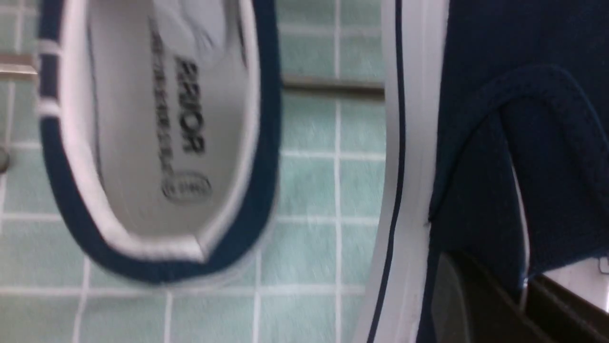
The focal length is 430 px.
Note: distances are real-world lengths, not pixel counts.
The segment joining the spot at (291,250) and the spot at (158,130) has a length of 12.5 cm.
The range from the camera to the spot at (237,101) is 16.2 cm.
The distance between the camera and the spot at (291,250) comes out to 25.7 cm.
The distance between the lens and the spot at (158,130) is 15.7 cm.
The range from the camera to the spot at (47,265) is 23.9 cm.
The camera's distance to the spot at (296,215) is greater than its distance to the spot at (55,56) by 14.4 cm.
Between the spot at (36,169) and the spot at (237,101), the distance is 15.4 cm.
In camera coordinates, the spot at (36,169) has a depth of 24.5 cm.
